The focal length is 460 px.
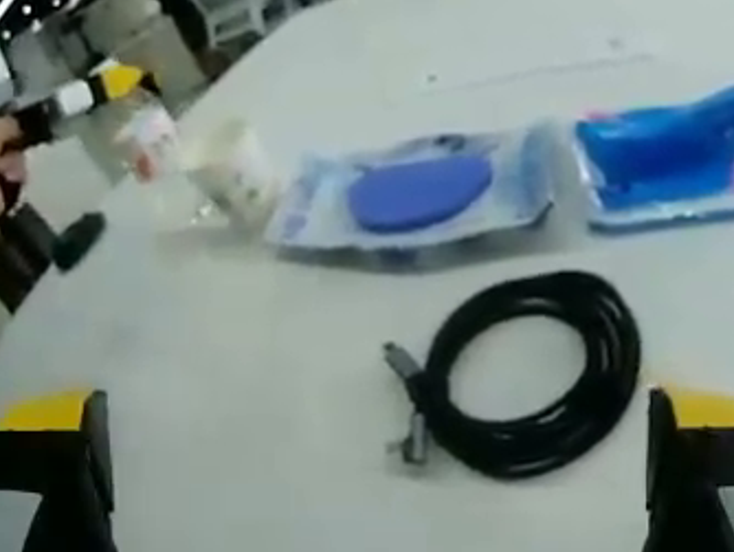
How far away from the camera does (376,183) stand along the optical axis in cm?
34.2

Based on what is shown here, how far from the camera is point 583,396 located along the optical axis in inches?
7.06

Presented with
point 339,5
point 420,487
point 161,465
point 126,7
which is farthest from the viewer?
point 126,7

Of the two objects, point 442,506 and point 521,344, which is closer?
point 442,506

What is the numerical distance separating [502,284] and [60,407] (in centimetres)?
21.1

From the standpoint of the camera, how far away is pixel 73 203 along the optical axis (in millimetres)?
1742

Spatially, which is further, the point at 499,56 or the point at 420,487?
the point at 499,56

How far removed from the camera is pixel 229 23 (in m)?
2.552

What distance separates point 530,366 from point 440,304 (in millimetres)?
67

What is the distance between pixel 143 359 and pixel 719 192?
16.17 inches

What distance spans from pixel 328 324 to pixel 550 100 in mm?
254

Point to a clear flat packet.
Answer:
[420, 194]

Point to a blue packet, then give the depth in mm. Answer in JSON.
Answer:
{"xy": [680, 152], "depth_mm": 226}

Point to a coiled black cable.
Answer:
[530, 377]

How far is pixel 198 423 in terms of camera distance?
0.881 feet

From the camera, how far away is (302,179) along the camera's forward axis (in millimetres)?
369

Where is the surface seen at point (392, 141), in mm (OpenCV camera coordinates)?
(23, -119, 402)

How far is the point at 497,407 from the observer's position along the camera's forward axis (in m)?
0.205

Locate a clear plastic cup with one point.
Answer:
(238, 172)

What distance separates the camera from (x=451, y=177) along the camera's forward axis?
1.025ft

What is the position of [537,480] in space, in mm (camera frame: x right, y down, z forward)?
(69, 89, 174)
